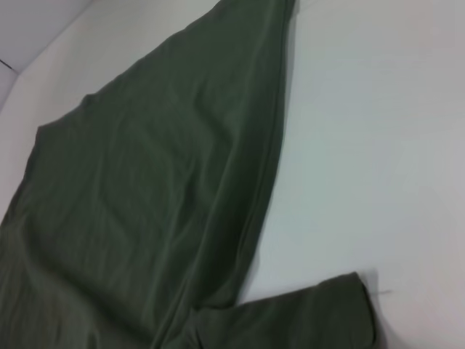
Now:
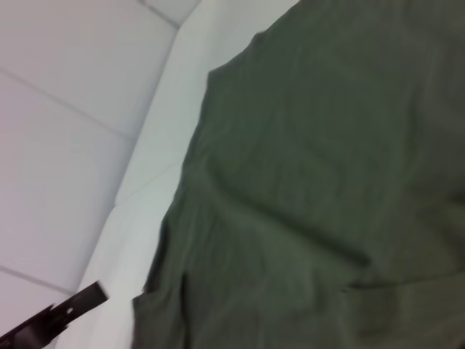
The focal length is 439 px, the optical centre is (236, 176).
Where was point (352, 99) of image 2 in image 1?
[153, 172]
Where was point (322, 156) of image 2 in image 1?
[124, 223]
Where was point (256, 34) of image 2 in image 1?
[87, 95]
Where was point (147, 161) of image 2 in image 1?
out of view
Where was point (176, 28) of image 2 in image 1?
[16, 74]
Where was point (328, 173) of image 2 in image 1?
[127, 240]
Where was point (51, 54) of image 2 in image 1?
out of view
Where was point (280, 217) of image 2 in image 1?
[83, 283]
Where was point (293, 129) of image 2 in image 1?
[106, 195]
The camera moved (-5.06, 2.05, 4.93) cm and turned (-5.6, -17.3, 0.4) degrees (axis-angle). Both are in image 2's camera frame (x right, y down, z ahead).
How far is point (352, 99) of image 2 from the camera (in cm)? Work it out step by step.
Same point in image 1: (153, 172)
Lens distortion: small
Without the rotation = (153, 172) rotated by (5.6, 17.3, -0.4) degrees = (287, 129)
Shift in x = 287 - 352 = -65 px
Pixels from centre = 287 - 236 = 51 px
Depth = (focal length × move right - pixels from centre × move ahead) / shift = (439 × (-5.06) - 51 × 4.93) / (-65) = (-2221.34 - 251.43) / (-65) = -2472.77 / (-65) = 38.0 cm
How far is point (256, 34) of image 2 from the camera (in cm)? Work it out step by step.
Same point in image 1: (87, 95)
Lens distortion: small
Without the rotation = (87, 95) rotated by (5.6, 17.3, -0.4) degrees = (223, 56)
Shift in x = 223 - 256 = -33 px
Pixels from centre = 223 - 236 = -13 px
Depth = (focal length × move right - pixels from centre × move ahead) / shift = (439 × (-5.06) - (-13) × 4.93) / (-33) = (-2221.34 - (-64.09)) / (-33) = -2157.25 / (-33) = 65.4 cm
